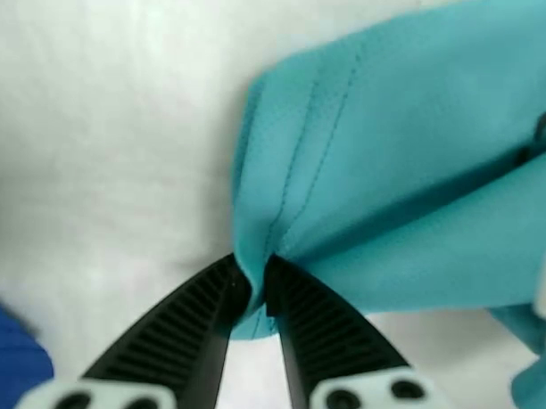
**Question:** How long would a straight line from the teal shirt at pixel [392, 151] to the spot at [480, 70] be, in metres?
**Answer:** Roughly 0.025 m in a straight line.

**Question:** From where this photo was taken, how far away is the teal shirt at pixel [392, 151], in metres?
**Answer:** Roughly 0.098 m.

**Question:** I'd like the distance from the camera to the spot at [3, 54]. (in metres)
**Answer:** Roughly 0.088 m from the viewpoint.

**Question:** Say the depth of the spot at [18, 388]. (in metres)
**Answer:** 0.112 m from the camera.

**Question:** Guess how far the spot at [438, 14] is from the lens. (in metres)
**Answer:** Close to 0.083 m.

**Question:** Need depth of the spot at [17, 127] from the camera. (in metres)
**Answer:** The depth is 0.096 m.

